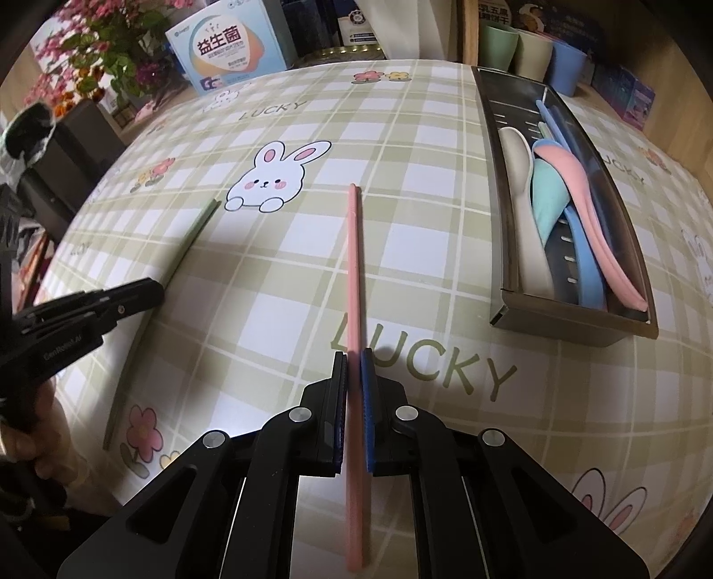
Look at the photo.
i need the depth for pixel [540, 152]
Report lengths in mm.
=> 141 mm
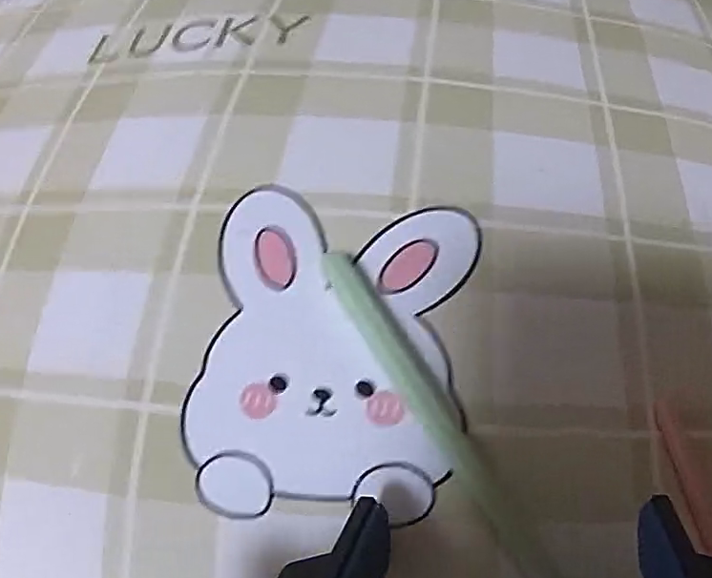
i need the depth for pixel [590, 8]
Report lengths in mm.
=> 229 mm
